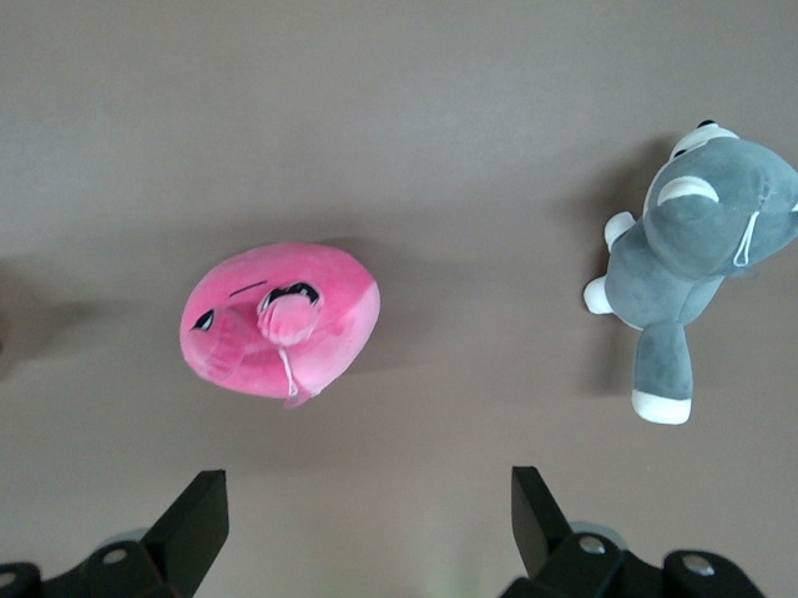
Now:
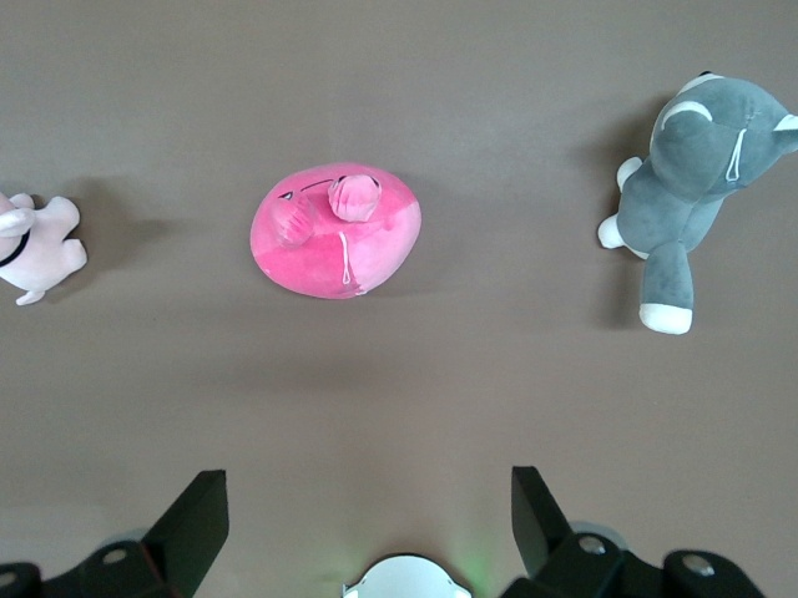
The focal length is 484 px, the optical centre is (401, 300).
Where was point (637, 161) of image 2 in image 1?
[629, 218]
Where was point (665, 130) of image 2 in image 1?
[662, 208]
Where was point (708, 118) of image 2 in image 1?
[714, 200]
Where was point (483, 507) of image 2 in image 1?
[466, 578]
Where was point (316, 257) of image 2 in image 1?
[254, 372]
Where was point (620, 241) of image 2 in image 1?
[609, 308]
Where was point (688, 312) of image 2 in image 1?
[687, 402]
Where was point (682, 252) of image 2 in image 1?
[680, 333]
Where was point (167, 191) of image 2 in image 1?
[86, 268]
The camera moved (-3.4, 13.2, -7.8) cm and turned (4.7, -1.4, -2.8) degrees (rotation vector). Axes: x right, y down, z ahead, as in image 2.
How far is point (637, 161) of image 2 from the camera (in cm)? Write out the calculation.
In image 1: (629, 218)
Lens distortion: small
With the camera's turn undone = (629, 218) rotated by (-4.7, 1.4, 2.8) degrees = (644, 269)
Parallax in y = 269 - 161 = 108 px
Pixels from centre = 269 - 300 = -31 px
Depth = (focal length · move down - pixels from centre · move ahead) / parallax = (484 · 13.2 - (-31) · (-7.8)) / 108 = (6388.8 - 241.8) / 108 = 6147 / 108 = 56.9 cm
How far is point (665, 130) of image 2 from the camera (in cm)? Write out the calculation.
In image 1: (662, 208)
Lens distortion: small
With the camera's turn undone = (662, 208) rotated by (-4.7, 1.4, 2.8) degrees = (678, 261)
Parallax in y = 261 - 130 = 131 px
Pixels from centre = 261 - 300 = -39 px
Depth = (focal length · move down - pixels from centre · move ahead) / parallax = (484 · 13.2 - (-39) · (-7.8)) / 131 = (6388.8 - 304.2) / 131 = 6084.6 / 131 = 46.4 cm
